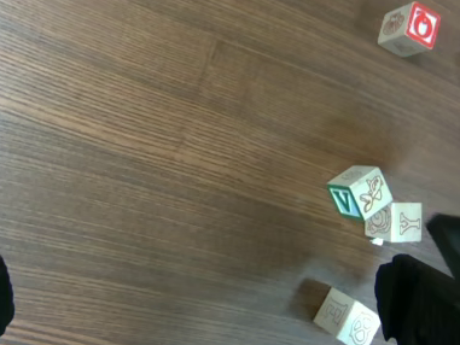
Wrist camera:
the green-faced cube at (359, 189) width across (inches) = 1.6
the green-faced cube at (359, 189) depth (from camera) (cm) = 28.3
